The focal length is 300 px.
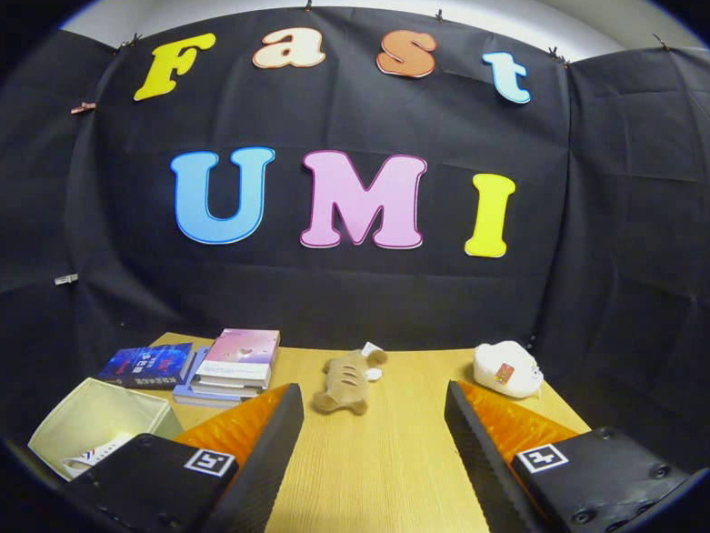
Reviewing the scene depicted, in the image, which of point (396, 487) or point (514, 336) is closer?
point (396, 487)

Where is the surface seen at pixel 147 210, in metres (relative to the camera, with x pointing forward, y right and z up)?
(0.859, -0.742, 0.227)

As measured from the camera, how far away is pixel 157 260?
90.4 centimetres

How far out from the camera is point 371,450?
44.7 cm

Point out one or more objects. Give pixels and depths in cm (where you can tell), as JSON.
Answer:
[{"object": "storage box", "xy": [93, 427]}, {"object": "wooden table", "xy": [378, 467], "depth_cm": 40.2}]

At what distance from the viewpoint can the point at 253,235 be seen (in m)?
0.877

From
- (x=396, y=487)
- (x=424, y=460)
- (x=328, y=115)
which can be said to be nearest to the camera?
(x=396, y=487)

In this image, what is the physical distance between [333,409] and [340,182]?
0.688 meters

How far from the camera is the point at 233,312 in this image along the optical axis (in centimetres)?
94.0

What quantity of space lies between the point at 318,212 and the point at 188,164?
494 millimetres

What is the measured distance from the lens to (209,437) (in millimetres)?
86

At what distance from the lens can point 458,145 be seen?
0.820 m

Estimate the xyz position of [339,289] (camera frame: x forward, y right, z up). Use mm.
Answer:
(916, -48, -82)

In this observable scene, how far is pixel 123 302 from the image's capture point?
92.5 cm

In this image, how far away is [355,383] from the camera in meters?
0.611

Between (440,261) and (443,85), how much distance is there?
0.670 m

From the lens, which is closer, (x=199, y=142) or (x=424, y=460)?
(x=424, y=460)

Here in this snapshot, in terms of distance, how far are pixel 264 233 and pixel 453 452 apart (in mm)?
815
